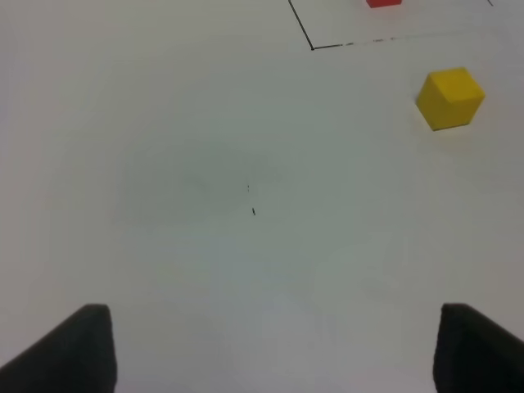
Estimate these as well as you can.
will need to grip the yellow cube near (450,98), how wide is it It's about 6.0 centimeters across.
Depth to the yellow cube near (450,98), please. That's 44.3 centimeters.
